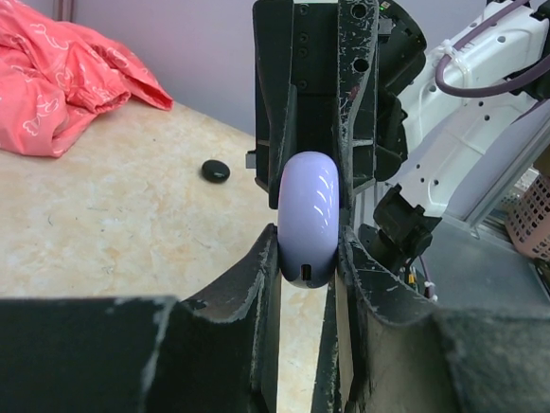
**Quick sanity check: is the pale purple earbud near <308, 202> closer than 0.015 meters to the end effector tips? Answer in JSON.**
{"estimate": false}

